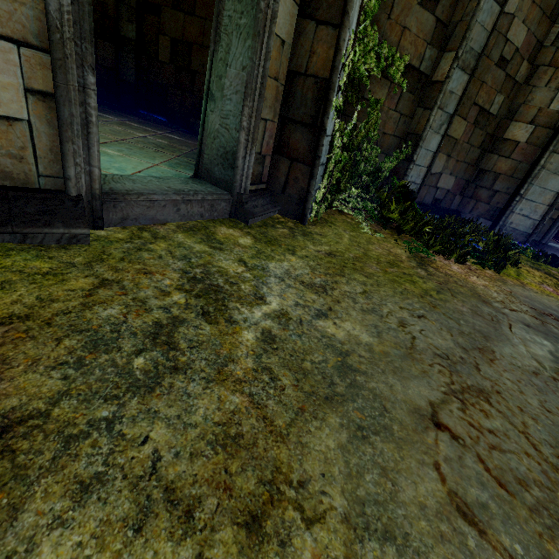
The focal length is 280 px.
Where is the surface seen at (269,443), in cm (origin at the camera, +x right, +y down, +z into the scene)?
(-5, 76, 130)

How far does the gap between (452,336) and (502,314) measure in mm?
1332

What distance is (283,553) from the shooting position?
97 centimetres

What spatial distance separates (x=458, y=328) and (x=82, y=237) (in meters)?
3.54

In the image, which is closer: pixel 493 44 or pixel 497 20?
pixel 497 20

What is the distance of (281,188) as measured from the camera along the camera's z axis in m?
4.39

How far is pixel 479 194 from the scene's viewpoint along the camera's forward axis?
8.65 meters

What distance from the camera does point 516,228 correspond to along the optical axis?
7.93 meters

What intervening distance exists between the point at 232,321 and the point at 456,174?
29.4 feet

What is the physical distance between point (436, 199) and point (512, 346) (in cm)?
685

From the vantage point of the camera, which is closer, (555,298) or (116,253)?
(116,253)

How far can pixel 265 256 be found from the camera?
319cm

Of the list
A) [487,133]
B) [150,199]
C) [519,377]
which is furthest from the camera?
[487,133]

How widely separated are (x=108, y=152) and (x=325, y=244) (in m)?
3.97

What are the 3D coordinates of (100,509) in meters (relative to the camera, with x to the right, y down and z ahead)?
(-0.60, 0.77, 0.94)

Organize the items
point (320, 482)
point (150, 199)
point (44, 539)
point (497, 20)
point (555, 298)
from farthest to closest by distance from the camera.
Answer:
1. point (497, 20)
2. point (555, 298)
3. point (150, 199)
4. point (320, 482)
5. point (44, 539)

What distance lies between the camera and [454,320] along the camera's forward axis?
2832mm

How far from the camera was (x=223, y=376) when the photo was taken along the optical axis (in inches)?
62.1

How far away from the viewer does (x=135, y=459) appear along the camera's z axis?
1.09 metres

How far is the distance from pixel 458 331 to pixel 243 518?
2493 mm

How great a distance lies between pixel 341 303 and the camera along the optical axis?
105 inches

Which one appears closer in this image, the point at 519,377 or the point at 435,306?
the point at 519,377

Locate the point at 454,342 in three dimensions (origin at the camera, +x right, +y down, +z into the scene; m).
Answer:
(1.55, 0.56, 2.47)
